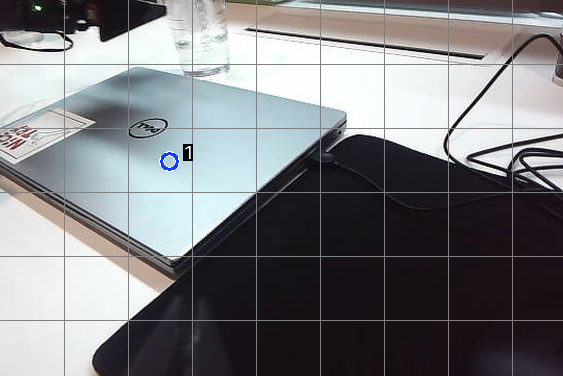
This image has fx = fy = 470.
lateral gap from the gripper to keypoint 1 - Left by 56 millimetres.
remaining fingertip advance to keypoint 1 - 277 millimetres.
